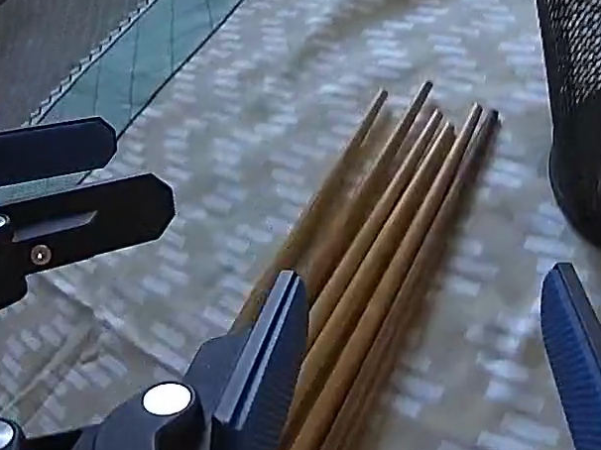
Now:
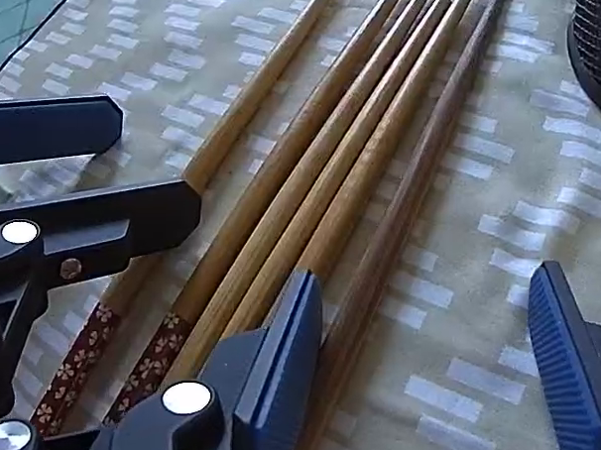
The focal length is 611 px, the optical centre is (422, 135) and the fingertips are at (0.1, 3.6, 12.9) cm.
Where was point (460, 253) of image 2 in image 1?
[450, 357]
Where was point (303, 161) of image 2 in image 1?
[329, 284]
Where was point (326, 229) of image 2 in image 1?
[344, 340]
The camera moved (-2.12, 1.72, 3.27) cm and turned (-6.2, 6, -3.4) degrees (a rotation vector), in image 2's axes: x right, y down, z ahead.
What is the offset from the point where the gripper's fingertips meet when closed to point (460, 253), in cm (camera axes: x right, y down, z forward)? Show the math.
In image 1: (450, 357)
Lens distortion: small
With the camera's turn undone = (450, 357) rotated by (6.2, -6, 3.4) degrees = (375, 284)
Disparity in x = 375 - 460 = -85 px
Pixels from centre = 375 - 422 = -47 px
Depth = (focal length * move right - pixels from centre * move ahead) / disparity = (611 * (-2.12) - (-47) * 3.27) / (-85) = (-1295.32 - (-153.69)) / (-85) = -1141.63 / (-85) = 13.4 cm
Right of the camera = (x - centre x) * depth / focal length = (460 - 422) * 13.4 / 611 = 0.8 cm
Down from the camera = (y - centre y) * depth / focal length = (253 - 135) * 13.4 / 611 = 2.6 cm
From the fingertips = (right, down, depth) - fingertips = (0.8, 2.6, 13.4) - (0.1, 3.6, 12.9) = (0.7, -1.0, 0.5) cm
Between the fingers? maybe
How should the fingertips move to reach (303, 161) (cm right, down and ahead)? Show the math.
In image 1: (329, 284)
Lens distortion: too large to triangulate
Depth by eye ≈ 15.1 cm
Right of the camera = (x - centre x) * depth / focal length = (303 - 422) * 15.1 / 611 = -2.9 cm
Down from the camera = (y - centre y) * depth / focal length = (161 - 135) * 15.1 / 611 = 0.6 cm
From the fingertips = (right, down, depth) - fingertips = (-2.9, 0.6, 15.1) - (0.1, 3.6, 12.9) = (-3.0, -3.0, 2.2) cm
Between the fingers? no
